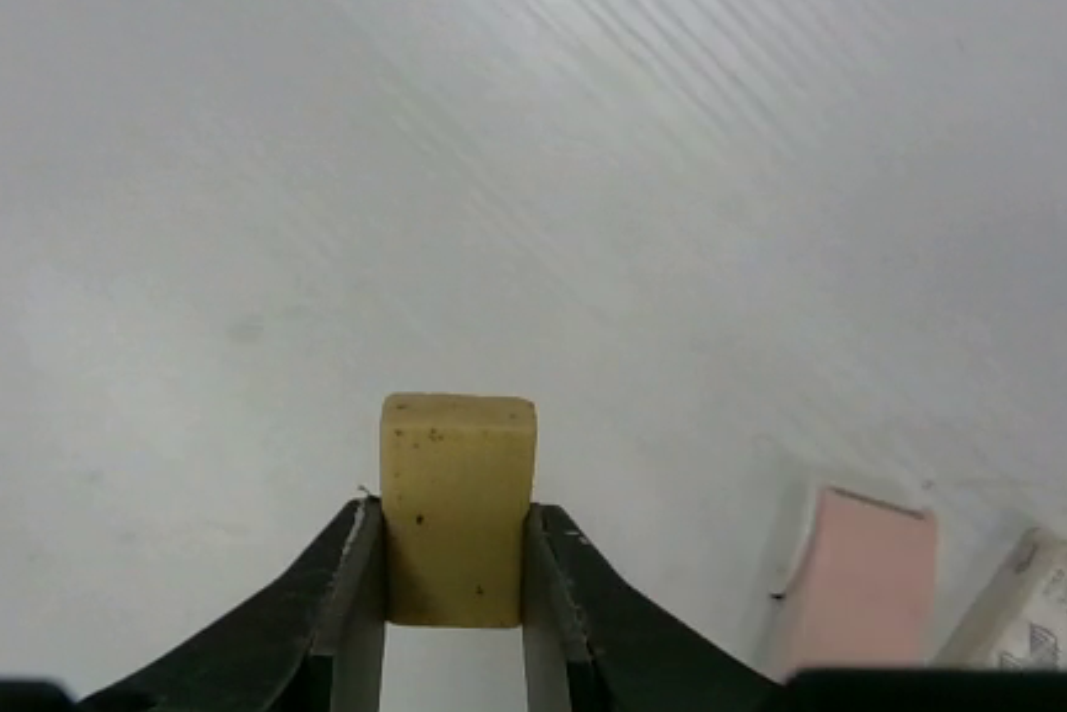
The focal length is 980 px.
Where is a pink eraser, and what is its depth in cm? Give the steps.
Pixel: (858, 602)
Edge pixels: (793, 579), (929, 606)
Span in the image = √((929 − 793)² + (606 − 579)²) = 139 px
Actual span ≈ 2.4 cm
Depth = focal length × actual span ÷ span in the image = 980 × 2.4 ÷ 139 = 16.9 cm
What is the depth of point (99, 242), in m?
0.228
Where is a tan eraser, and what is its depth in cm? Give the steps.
Pixel: (457, 454)
Edge pixels: (450, 624), (460, 397)
Span in the image = √((460 − 450)² + (624 − 397)²) = 227 px
Actual span ≈ 3.4 cm
Depth = focal length × actual span ÷ span in the image = 980 × 3.4 ÷ 227 = 14.7 cm
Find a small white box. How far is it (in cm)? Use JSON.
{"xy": [1060, 612], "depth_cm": 18.5}
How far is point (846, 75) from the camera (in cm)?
19.6
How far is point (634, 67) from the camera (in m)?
0.203
